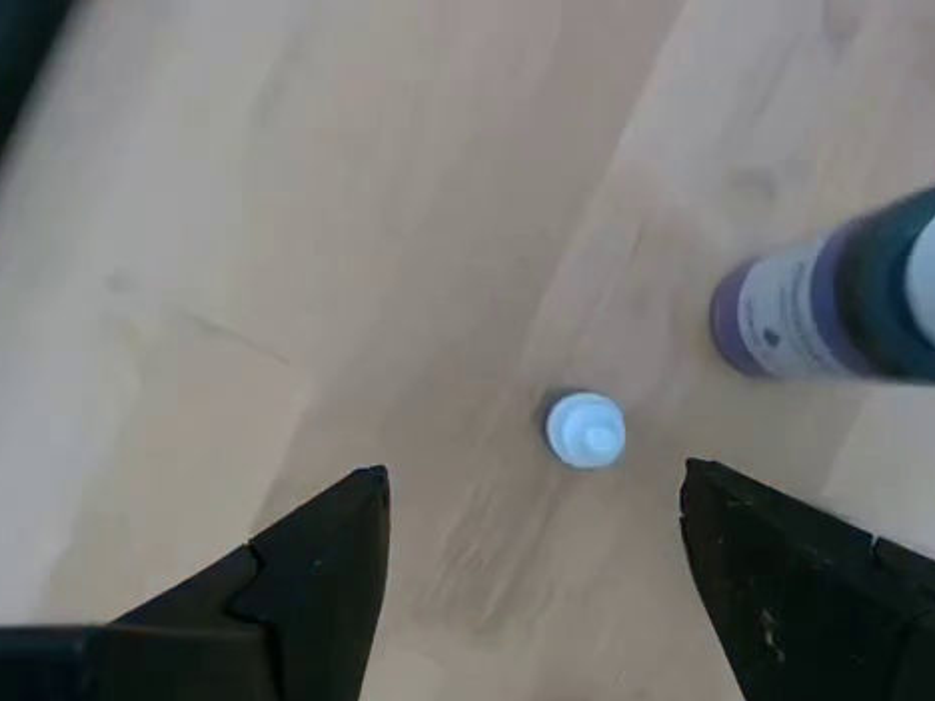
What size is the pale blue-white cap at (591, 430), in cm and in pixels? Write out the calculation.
True size ≈ 1.8 cm
Edge pixels: (546, 430), (624, 430)
Size in pixels = 624 - 546 = 78 px
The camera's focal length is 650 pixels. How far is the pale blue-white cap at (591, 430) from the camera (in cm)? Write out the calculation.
Distance from the camera = focal length · true size / size in pixels = 650 · 1.8 / 78 = 15.0 cm
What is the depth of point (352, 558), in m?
0.08
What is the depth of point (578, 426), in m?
0.14
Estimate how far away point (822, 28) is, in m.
0.18
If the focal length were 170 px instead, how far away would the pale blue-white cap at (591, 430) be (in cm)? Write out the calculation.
Distance from the camera = focal length · true size / size in pixels = 170 · 1.8 / 78 = 3.9 cm
